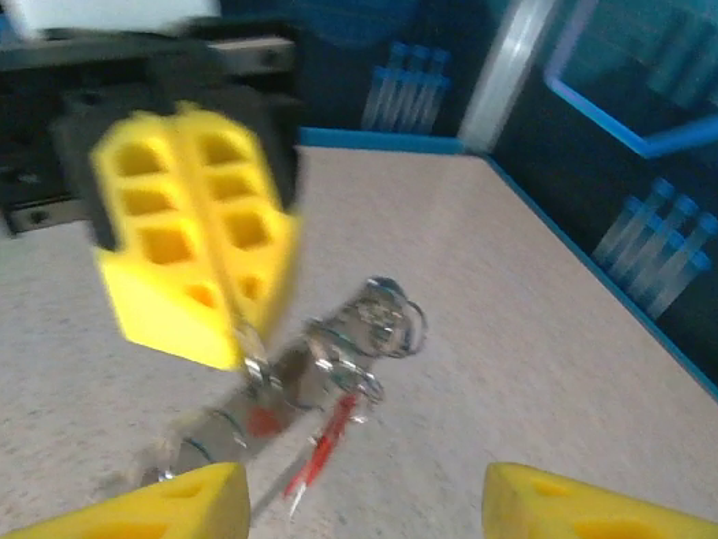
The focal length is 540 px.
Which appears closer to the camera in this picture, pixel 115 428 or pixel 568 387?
pixel 115 428

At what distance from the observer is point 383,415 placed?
436mm

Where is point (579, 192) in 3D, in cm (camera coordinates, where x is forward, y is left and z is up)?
(78.3, -32.1, 11.2)

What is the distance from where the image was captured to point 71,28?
157mm

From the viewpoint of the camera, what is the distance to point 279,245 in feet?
0.439

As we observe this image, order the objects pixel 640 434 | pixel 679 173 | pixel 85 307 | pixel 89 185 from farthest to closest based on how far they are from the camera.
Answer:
pixel 679 173 > pixel 640 434 > pixel 85 307 > pixel 89 185

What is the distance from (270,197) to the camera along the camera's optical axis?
5.39 inches

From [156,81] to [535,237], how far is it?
67.1 cm

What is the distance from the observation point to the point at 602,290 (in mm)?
681

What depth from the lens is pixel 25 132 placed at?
0.469ft

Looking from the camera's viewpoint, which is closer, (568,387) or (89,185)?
(89,185)

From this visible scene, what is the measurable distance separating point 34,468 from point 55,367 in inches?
3.22

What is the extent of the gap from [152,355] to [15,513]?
142 millimetres

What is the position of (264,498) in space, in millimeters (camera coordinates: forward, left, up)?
(355, 64, -155)

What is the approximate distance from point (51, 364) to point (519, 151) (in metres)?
0.754

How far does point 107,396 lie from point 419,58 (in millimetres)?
675

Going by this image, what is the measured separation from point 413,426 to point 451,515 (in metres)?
0.077

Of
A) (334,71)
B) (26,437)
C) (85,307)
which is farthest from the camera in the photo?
(334,71)

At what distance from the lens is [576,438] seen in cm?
47.1

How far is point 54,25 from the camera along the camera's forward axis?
0.155 m

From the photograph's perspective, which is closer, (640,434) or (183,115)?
(183,115)

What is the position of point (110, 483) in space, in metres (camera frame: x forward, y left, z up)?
(0.336, 0.160, -0.137)

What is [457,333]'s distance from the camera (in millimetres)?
539
